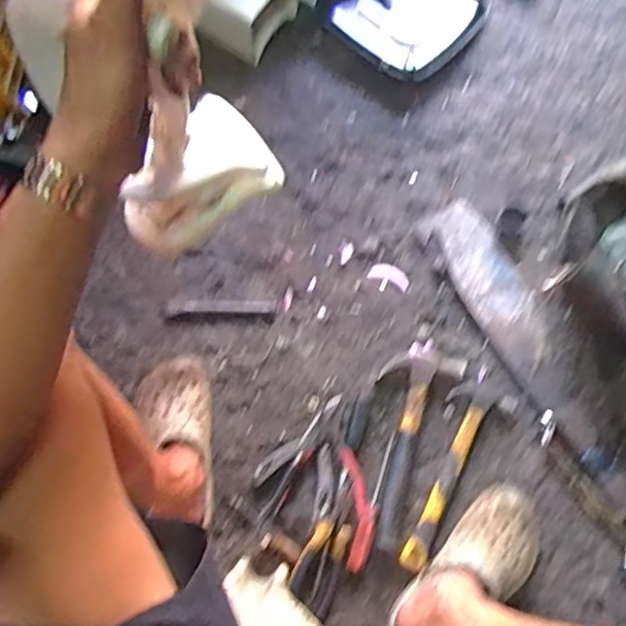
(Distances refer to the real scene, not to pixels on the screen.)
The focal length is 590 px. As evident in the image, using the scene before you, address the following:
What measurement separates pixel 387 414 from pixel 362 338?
0.413ft

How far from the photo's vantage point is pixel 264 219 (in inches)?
38.90

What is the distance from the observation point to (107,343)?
0.91 metres

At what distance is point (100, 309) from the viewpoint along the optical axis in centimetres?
92.1

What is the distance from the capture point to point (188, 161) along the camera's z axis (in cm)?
48.2

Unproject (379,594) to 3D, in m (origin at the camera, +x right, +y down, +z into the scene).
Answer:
(0.093, 0.394, 0.831)

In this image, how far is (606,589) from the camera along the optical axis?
32.73 inches

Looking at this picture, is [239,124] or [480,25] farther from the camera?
[480,25]

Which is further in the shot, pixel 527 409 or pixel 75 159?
pixel 527 409

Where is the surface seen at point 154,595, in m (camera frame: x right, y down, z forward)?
(-0.135, 0.242, 0.509)

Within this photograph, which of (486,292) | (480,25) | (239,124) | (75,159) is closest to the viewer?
(75,159)

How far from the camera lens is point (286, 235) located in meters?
0.98

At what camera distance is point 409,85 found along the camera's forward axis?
1.06 metres

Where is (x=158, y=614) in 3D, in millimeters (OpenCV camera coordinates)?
(-131, 254, 501)

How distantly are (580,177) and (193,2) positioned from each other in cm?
84.1

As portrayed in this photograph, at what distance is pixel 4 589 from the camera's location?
42.0 cm

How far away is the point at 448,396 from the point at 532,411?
0.13 meters

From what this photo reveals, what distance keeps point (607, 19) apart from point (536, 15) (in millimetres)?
134

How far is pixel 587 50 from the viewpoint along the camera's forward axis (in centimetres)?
108.8

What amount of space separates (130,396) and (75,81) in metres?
0.62

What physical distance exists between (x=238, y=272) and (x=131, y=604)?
0.57m

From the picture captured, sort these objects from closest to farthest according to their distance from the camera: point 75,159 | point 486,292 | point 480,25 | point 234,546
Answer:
point 75,159, point 234,546, point 486,292, point 480,25
